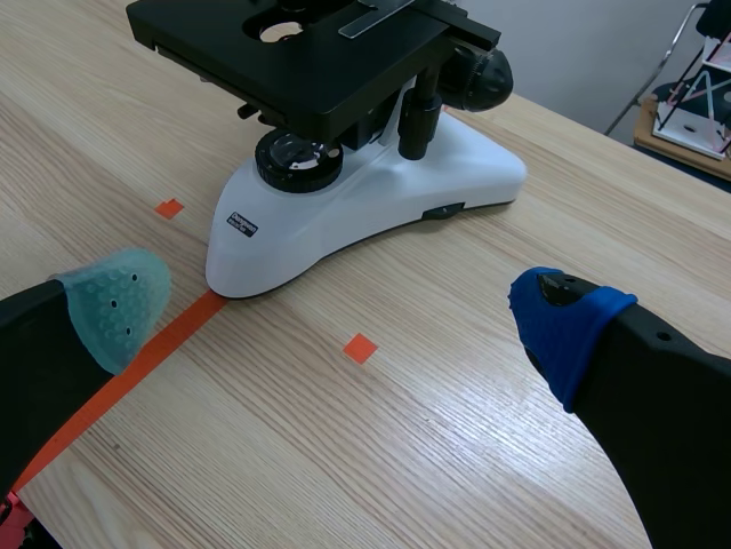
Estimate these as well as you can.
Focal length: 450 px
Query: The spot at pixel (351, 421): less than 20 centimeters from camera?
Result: no
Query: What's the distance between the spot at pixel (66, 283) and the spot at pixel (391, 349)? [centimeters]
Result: Straight line: 27.5 centimeters.
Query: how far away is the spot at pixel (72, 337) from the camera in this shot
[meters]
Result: Around 0.087 meters.
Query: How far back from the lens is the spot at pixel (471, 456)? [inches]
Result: I'd estimate 12.0 inches.
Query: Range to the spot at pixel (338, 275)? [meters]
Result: It's 0.378 meters away.
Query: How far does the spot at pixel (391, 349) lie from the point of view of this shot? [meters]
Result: About 0.345 meters.
